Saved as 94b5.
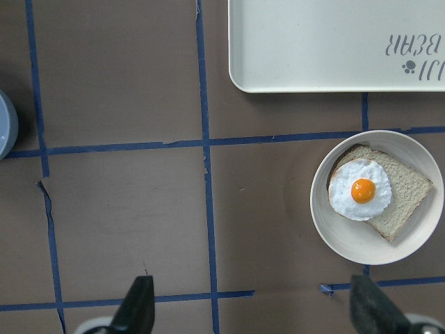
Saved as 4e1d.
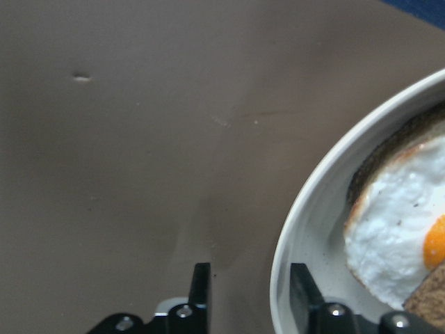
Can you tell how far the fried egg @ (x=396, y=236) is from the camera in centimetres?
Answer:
13.6 cm or so.
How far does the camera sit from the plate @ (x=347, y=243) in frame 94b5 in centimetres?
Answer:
About 49.1 cm from the camera.
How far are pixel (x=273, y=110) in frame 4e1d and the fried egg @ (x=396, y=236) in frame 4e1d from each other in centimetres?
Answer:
I'd say 7.5 cm.
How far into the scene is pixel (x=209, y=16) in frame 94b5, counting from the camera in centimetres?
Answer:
46.6 cm.
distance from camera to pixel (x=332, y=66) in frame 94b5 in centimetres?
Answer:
I'd say 47.5 cm.
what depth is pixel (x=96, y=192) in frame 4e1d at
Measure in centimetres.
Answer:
It's about 15.1 cm away.
